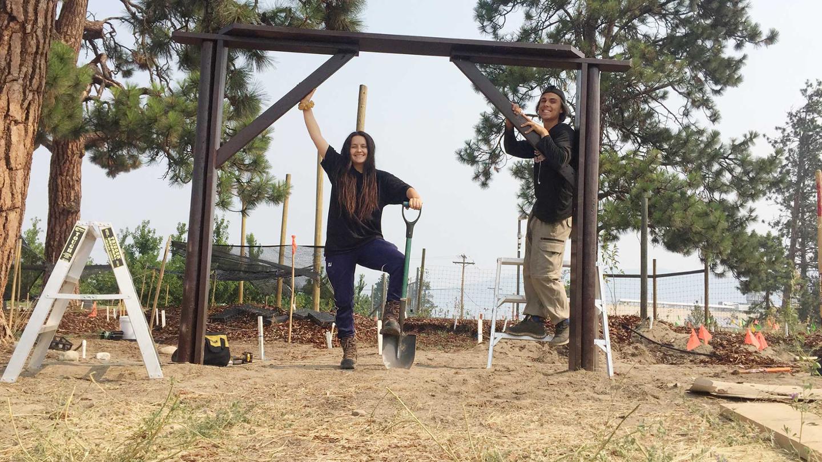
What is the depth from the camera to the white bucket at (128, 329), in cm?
621.1
